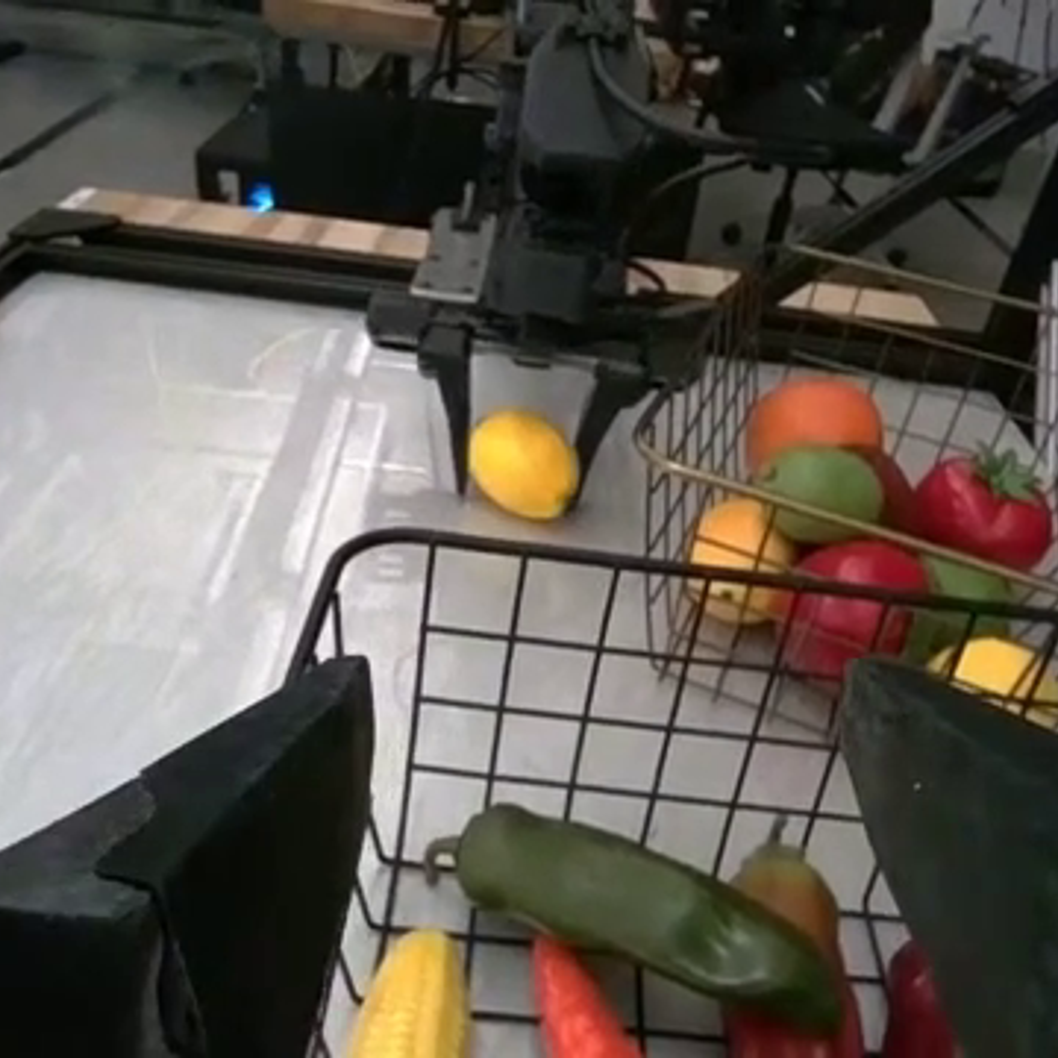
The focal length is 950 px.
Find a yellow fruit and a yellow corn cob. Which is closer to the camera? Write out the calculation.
Yellow fruit: at (521, 456), depth: about 49.5 cm
Yellow corn cob: at (424, 1003), depth: about 26.0 cm
Depths: 26.0 < 49.5
Closer: yellow corn cob
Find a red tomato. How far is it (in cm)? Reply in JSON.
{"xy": [985, 515], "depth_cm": 46.5}
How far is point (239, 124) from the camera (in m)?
2.222
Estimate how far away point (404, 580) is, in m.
0.464
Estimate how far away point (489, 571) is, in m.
0.477
